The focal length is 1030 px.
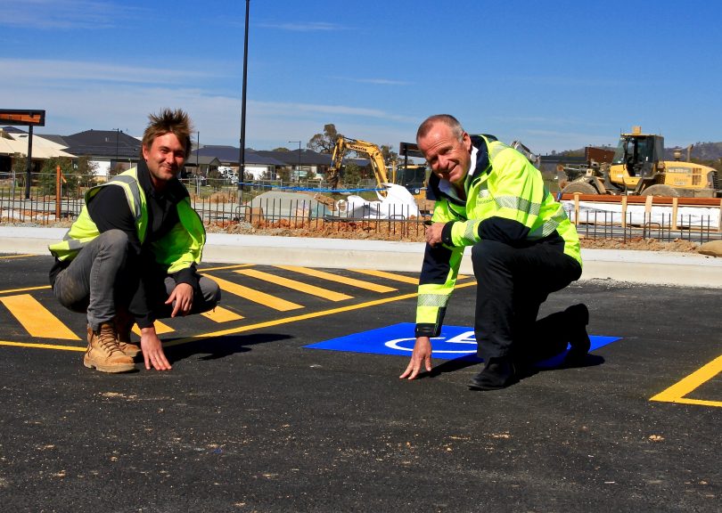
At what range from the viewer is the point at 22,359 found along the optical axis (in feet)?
22.2

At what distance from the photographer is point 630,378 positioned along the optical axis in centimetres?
640

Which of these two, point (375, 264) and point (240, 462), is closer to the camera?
point (240, 462)

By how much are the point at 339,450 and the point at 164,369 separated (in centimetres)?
223

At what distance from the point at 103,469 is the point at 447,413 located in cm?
188

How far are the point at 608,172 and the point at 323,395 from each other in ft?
107

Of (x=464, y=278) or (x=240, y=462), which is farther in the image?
(x=464, y=278)

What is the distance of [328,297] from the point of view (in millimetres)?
10828

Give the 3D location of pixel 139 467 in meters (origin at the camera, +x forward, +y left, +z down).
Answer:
(4.27, 0.92, 0.87)

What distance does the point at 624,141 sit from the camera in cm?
3572

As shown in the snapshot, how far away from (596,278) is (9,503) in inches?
398

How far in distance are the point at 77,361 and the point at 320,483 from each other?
321cm

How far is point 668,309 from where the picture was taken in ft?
33.0

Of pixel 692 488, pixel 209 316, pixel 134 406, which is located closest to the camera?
pixel 692 488

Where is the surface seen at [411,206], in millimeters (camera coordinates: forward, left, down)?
(26969, -1319, -1319)

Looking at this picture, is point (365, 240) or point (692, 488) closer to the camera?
point (692, 488)

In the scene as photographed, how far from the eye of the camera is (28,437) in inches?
186

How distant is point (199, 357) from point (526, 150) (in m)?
4.82

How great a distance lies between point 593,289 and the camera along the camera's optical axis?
463 inches

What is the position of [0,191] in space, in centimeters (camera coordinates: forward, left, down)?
(2955, 1035, -188)

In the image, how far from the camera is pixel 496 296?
582 centimetres

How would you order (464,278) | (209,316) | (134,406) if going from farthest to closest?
(464,278) > (209,316) > (134,406)

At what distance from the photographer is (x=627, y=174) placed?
117ft
